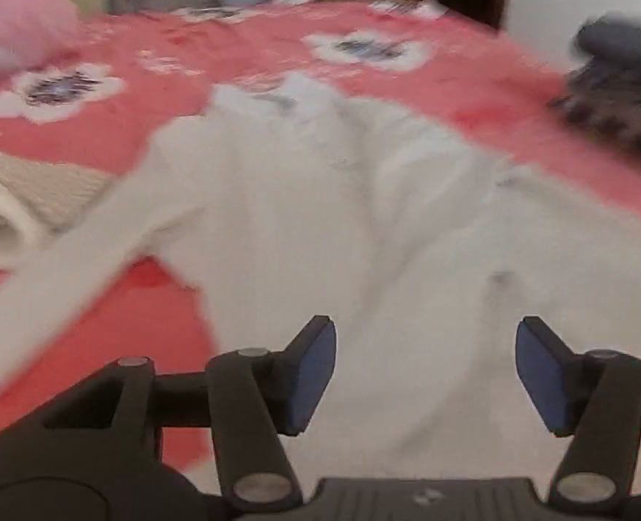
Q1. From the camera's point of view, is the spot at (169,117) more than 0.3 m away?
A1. yep

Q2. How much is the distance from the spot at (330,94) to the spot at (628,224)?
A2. 0.403 m

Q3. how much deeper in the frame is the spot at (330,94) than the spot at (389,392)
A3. 0.373 m

